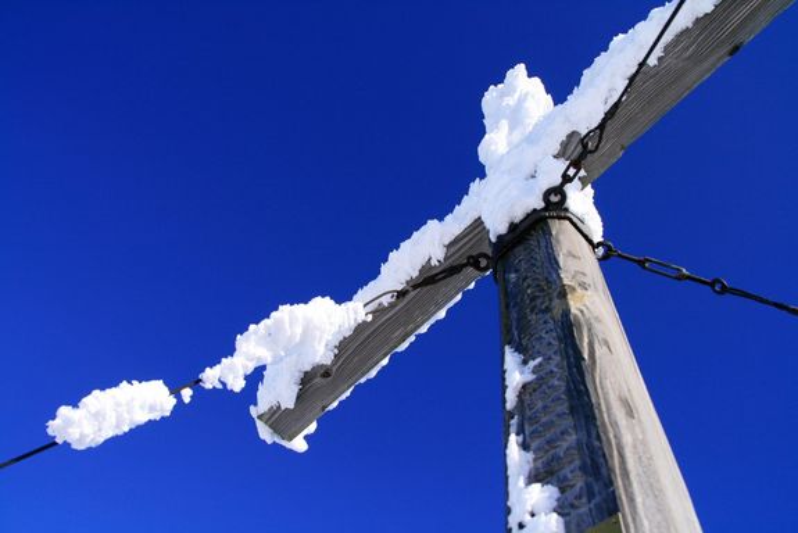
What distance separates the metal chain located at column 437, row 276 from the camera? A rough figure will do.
About 2.27 m.
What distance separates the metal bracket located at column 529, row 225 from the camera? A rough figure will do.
About 1.91 m.
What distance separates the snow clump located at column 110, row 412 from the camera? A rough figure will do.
About 2.01 m.
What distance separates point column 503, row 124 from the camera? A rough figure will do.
About 2.40 m.
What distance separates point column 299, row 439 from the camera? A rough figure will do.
About 2.56 m.
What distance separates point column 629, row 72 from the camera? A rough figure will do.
About 2.00 m.
